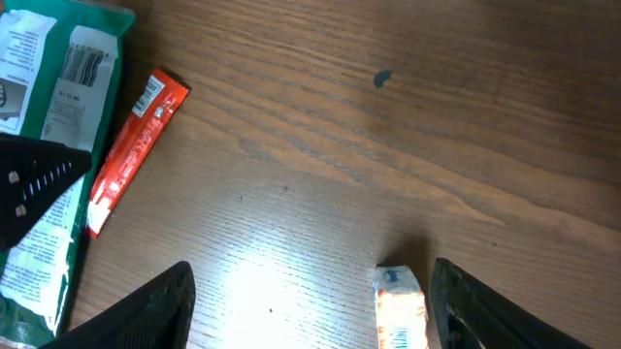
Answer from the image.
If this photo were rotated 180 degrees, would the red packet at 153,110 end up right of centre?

yes

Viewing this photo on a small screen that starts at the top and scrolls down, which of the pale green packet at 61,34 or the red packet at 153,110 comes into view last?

the red packet

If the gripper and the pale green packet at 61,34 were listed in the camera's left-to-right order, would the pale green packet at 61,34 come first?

yes

